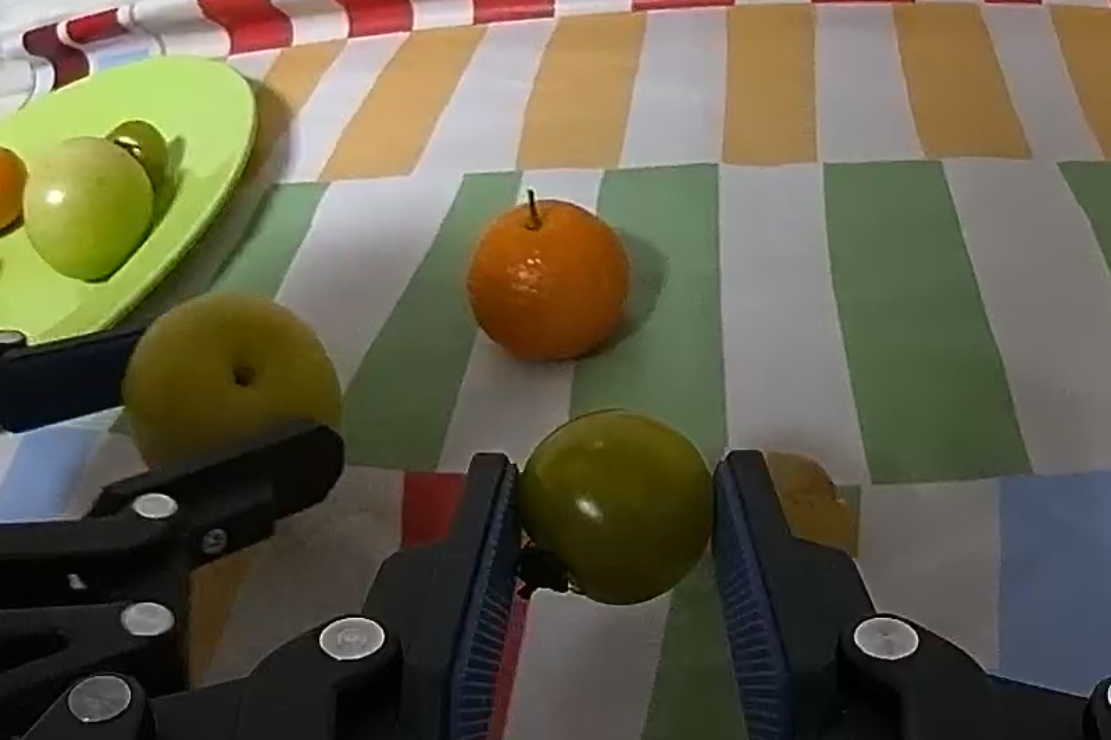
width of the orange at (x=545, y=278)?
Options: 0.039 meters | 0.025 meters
0.039 meters
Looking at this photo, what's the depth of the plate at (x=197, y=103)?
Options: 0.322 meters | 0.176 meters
0.322 meters
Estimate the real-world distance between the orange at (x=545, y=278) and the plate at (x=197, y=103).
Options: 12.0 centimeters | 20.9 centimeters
20.9 centimeters
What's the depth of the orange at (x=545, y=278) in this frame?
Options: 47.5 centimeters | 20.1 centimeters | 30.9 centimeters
20.1 centimeters
